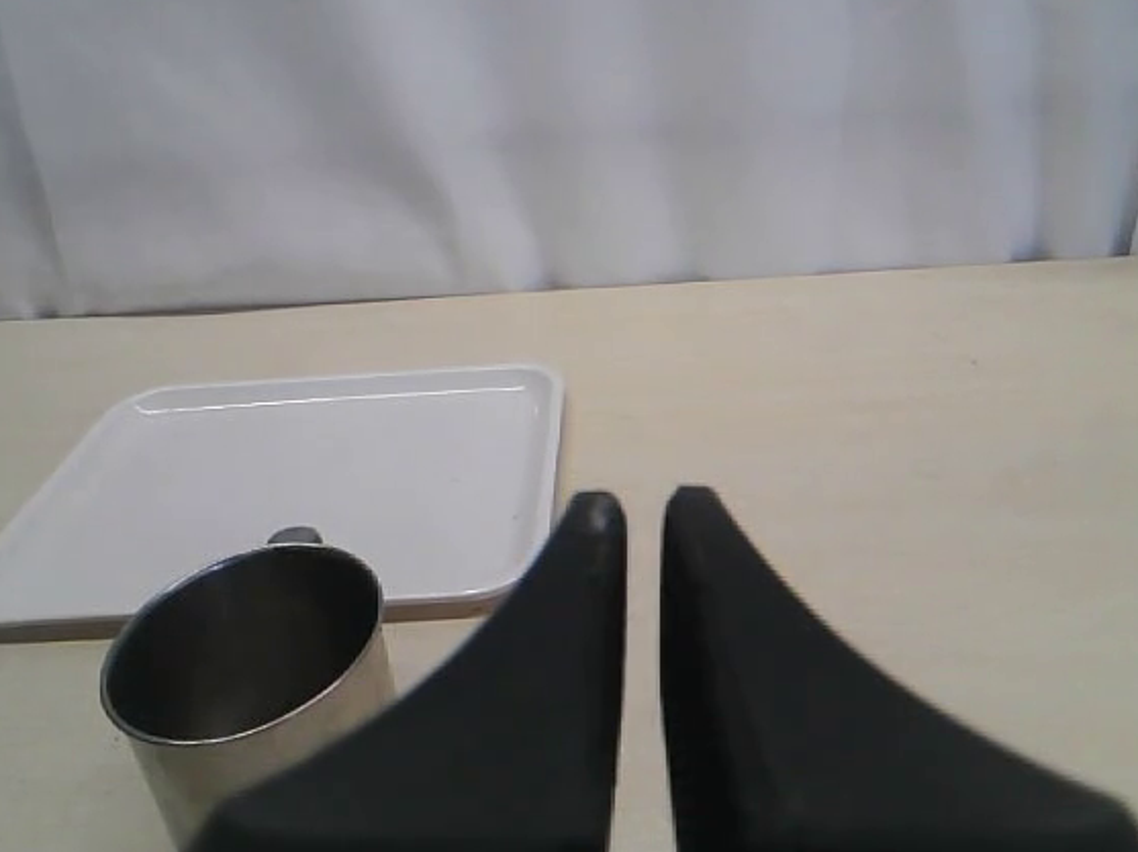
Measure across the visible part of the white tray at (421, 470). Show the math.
Actual size ≈ 27.5 cm
Opposite edges: (23, 506), (552, 487)
Size in pixels = √((552 − 23)² + (506 − 487)²) = 529 px
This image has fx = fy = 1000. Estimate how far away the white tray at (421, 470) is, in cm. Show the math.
Depth = focal length × actual size ÷ size in pixels = 1000 × 27.5 ÷ 529 = 52.0 cm
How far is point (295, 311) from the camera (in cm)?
74.4
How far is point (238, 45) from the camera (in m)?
0.652
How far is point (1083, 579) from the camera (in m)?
0.433
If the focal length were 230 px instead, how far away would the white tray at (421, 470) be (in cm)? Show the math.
Depth = focal length × actual size ÷ size in pixels = 230 × 27.5 ÷ 529 = 12.0 cm
